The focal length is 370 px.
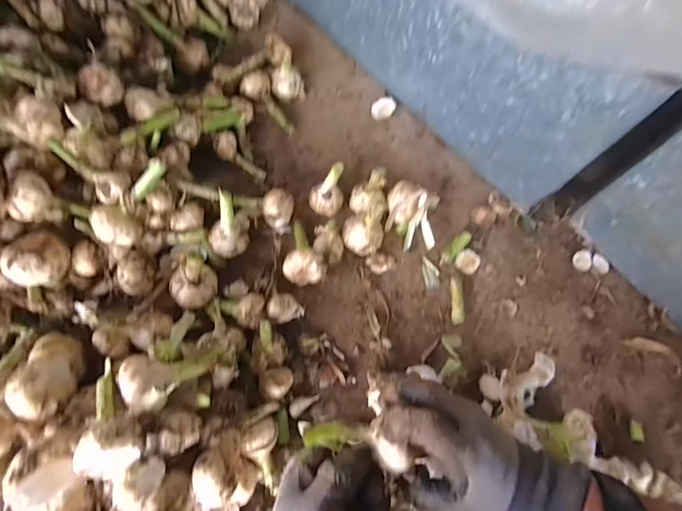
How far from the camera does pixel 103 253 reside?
0.475 meters

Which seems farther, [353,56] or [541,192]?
[353,56]

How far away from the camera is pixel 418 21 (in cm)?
55.8

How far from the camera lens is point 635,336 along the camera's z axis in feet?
1.894

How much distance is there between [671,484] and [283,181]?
678 millimetres

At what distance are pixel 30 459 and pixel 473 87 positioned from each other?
67.1cm

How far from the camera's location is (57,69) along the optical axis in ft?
1.588

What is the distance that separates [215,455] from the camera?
364 millimetres

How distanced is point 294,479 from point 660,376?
0.583m

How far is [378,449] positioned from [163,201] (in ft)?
1.276

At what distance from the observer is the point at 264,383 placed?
0.465 metres

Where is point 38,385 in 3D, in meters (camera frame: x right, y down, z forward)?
(-0.308, 0.133, 0.375)

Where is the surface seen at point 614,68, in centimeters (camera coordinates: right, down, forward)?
(28.7, -19.6, 39.0)

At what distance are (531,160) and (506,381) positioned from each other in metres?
0.327

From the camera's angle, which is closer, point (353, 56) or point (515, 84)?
point (515, 84)

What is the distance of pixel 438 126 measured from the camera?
0.662m

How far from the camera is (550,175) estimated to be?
0.553 metres

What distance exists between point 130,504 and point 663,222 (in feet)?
2.342

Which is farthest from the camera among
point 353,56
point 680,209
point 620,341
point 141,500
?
point 353,56

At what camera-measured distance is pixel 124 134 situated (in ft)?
1.604

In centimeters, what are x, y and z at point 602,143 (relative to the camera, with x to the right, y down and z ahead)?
(32.5, -14.0, 46.3)

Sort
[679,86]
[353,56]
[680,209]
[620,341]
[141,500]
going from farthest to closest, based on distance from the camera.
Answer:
1. [353,56]
2. [620,341]
3. [680,209]
4. [679,86]
5. [141,500]

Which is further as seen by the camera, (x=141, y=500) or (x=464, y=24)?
(x=464, y=24)
